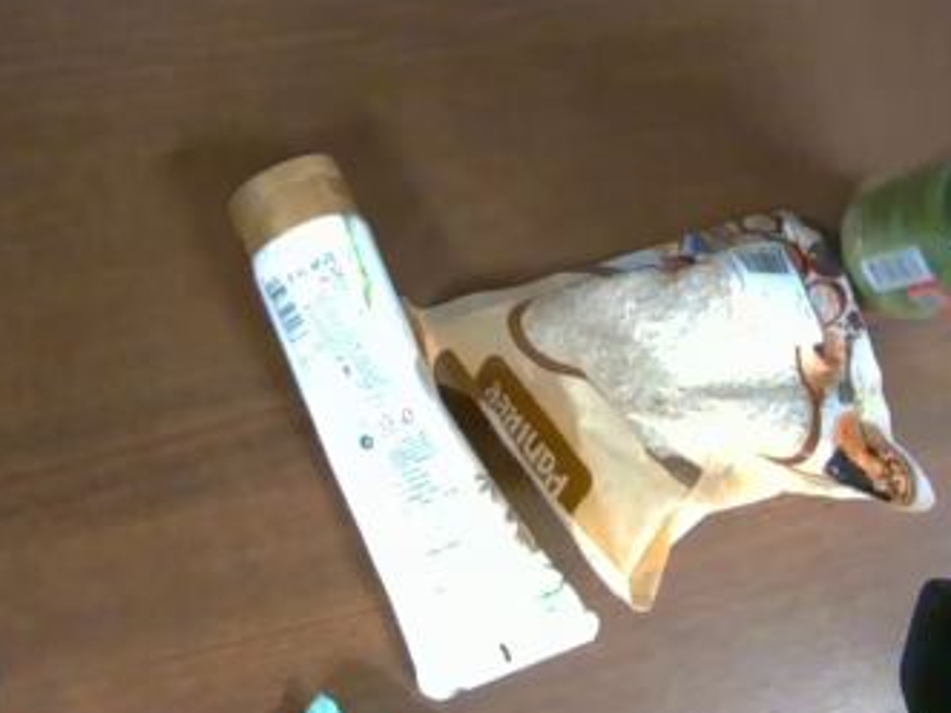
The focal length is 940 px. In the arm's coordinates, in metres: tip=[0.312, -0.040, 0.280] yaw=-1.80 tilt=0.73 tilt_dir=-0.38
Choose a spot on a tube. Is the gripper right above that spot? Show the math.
Tube: pixel (484, 599)
Spot straight below the gripper: (351, 577)
Gap right in the picture ~ 0.046 m
Gap up in the picture ~ -0.007 m
Picture right, in the arm's axes = (cos(yaw), sin(yaw)) = (cos(-1.80), sin(-1.80)) = (-0.227, -0.974)
Picture up, in the arm's axes = (-sin(yaw), cos(yaw)) = (0.974, -0.227)
Move = gap right * picture right + gap up * picture up = 0.046 * (-0.227, -0.974) + (-0.007) * (0.974, -0.227) = (-0.017, -0.043) m
Goal = tip + move = (0.312, -0.040) + (-0.017, -0.043) = (0.295, -0.083) m
Length of the move = sqrt((-0.017)**2 + (-0.043)**2) = 0.046 m
Lined up (within 0.02 m)? 0.046 >= 0.02, so no
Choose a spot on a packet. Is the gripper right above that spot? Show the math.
Packet: pixel (667, 369)
Spot straight below the gripper: (351, 577)
Gap right in the picture ~ 0.126 m
Gap up in the picture ~ 0.084 m
Picture right, in the arm's axes = (cos(yaw), sin(yaw)) = (cos(-1.80), sin(-1.80)) = (-0.227, -0.974)
Picture up, in the arm's axes = (-sin(yaw), cos(yaw)) = (0.974, -0.227)
Move = gap right * picture right + gap up * picture up = 0.126 * (-0.227, -0.974) + 0.084 * (0.974, -0.227) = (0.053, -0.142) m
Goal = tip + move = (0.312, -0.040) + (0.053, -0.142) = (0.365, -0.182) m
Length of the move = sqrt(0.053**2 + (-0.142)**2) = 0.152 m
Lined up (within 0.02 m)? 0.152 >= 0.02, so no
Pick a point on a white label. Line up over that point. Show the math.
White label: pixel (897, 268)
Spot straight below the gripper: (351, 577)
Gap right in the picture ~ 0.224 m
Gap up in the picture ~ 0.126 m
Picture right, in the arm's axes = (cos(yaw), sin(yaw)) = (cos(-1.80), sin(-1.80)) = (-0.227, -0.974)
Picture up, in the arm's axes = (-sin(yaw), cos(yaw)) = (0.974, -0.227)
Move = gap right * picture right + gap up * picture up = 0.224 * (-0.227, -0.974) + 0.126 * (0.974, -0.227) = (0.072, -0.247) m
Goal = tip + move = (0.312, -0.040) + (0.072, -0.247) = (0.384, -0.287) m
Length of the move = sqrt(0.072**2 + (-0.247)**2) = 0.257 m
Already lined up (within 0.02 m)? 0.257 >= 0.02, so no
